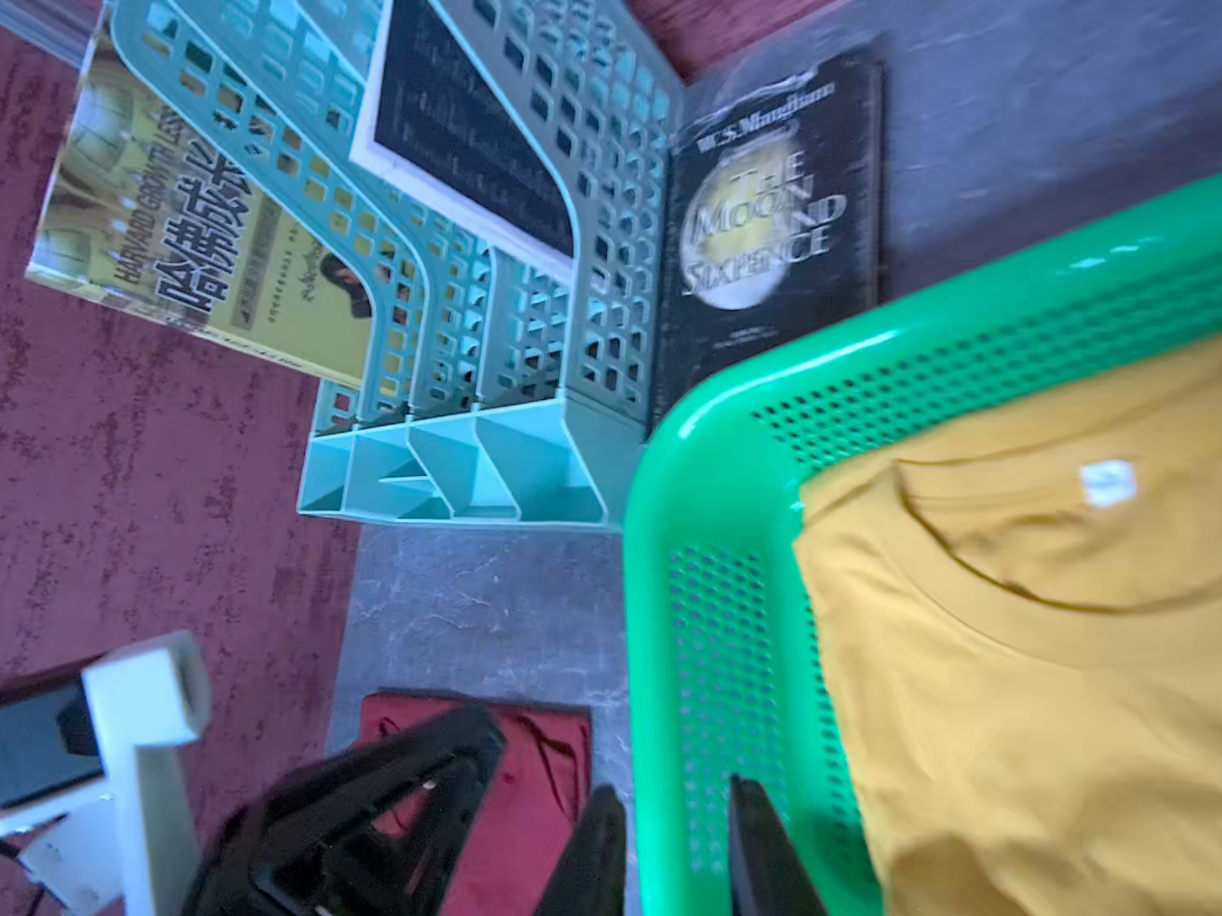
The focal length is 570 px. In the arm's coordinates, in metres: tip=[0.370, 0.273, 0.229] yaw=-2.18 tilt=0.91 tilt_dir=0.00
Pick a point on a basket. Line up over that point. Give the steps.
Basket: pixel (1170, 285)
Spot straight below the gripper: (942, 715)
Offset right in the image ≈ 0.093 m
Offset up in the image ≈ 0.133 m
Image right, in the arm's axes = (cos(yaw), sin(yaw)) = (cos(-2.18), sin(-2.18)) = (-0.572, -0.820)
Image up, in the arm's axes = (-sin(yaw), cos(yaw)) = (0.820, -0.572)
Move = offset right × image right + offset up × image up = 0.093 × (-0.572, -0.820) + 0.133 × (0.820, -0.572) = (0.056, -0.152) m
Goal = tip + move = (0.370, 0.273) + (0.056, -0.152) = (0.426, 0.121) m
Length of the move = √(0.056² + (-0.152)²) = 0.162 m
Lined up before moving (within 0.02 m)? 0.162 ≥ 0.02, so no
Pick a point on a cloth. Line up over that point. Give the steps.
Cloth: pixel (1147, 587)
Spot straight below the gripper: (942, 715)
Offset right in the image ≈ 0.078 m
Offset up in the image ≈ 0.049 m
Image right, in the arm's axes = (cos(yaw), sin(yaw)) = (cos(-2.18), sin(-2.18)) = (-0.572, -0.820)
Image up, in the arm's axes = (-sin(yaw), cos(yaw)) = (0.820, -0.572)
Move = offset right × image right + offset up × image up = 0.078 × (-0.572, -0.820) + 0.049 × (0.820, -0.572) = (-0.004, -0.092) m
Goal = tip + move = (0.370, 0.273) + (-0.004, -0.092) = (0.366, 0.181) m
Length of the move = √((-0.004)² + (-0.092)²) = 0.092 m
Lined up before moving (within 0.02 m)? 0.092 ≥ 0.02, so no
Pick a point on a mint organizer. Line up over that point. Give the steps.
Mint organizer: pixel (490, 426)
Spot straight below the gripper: (942, 715)
Offset right in the image ≈ -0.257 m
Offset up in the image ≈ 0.164 m
Image right, in the arm's axes = (cos(yaw), sin(yaw)) = (cos(-2.18), sin(-2.18)) = (-0.572, -0.820)
Image up, in the arm's axes = (-sin(yaw), cos(yaw)) = (0.820, -0.572)
Move = offset right × image right + offset up × image up = -0.257 × (-0.572, -0.820) + 0.164 × (0.820, -0.572) = (0.281, 0.117) m
Goal = tip + move = (0.370, 0.273) + (0.281, 0.117) = (0.651, 0.390) m
Length of the move = √(0.281² + 0.117²) = 0.304 m
Lined up before moving (within 0.02 m)? 0.304 ≥ 0.02, so no
